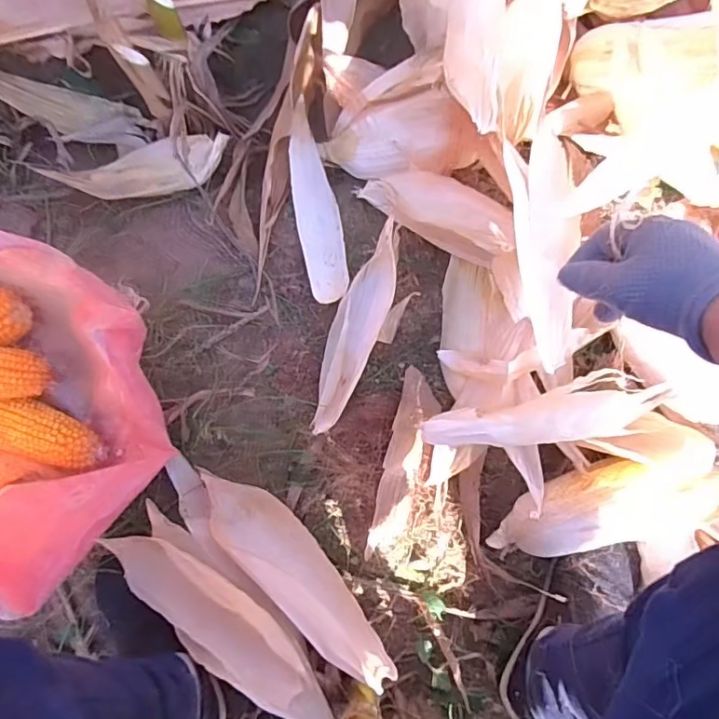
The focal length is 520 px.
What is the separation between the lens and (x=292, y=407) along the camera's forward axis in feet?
2.07

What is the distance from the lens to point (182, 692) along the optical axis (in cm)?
47.6

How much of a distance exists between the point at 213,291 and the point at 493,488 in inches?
15.89

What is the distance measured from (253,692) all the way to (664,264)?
0.55 m

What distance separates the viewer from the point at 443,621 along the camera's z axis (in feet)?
2.01

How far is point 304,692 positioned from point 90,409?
0.41 m

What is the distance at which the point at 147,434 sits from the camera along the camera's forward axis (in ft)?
2.00

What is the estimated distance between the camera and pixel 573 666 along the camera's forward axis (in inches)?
17.20

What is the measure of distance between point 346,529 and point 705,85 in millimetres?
558

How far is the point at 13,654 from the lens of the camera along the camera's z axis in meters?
0.31

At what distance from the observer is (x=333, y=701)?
22.86 inches

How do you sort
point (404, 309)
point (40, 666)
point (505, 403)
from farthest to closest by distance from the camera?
point (404, 309) > point (505, 403) > point (40, 666)

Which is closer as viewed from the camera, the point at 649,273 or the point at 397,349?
the point at 649,273

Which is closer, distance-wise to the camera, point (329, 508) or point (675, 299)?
point (675, 299)

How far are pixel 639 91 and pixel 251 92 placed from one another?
488mm

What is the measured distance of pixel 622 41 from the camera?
51.5cm

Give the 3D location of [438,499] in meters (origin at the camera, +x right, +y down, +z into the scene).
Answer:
(0.091, 0.161, 0.601)

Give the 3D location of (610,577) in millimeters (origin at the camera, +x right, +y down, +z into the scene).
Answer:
(270, 235, 561)

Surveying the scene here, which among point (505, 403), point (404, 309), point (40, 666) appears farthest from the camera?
point (404, 309)

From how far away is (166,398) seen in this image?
628 mm

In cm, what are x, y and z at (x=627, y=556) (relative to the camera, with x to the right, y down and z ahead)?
(28.9, 21.3, 56.5)

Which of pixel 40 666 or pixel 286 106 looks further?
pixel 286 106

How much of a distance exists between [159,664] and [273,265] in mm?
423
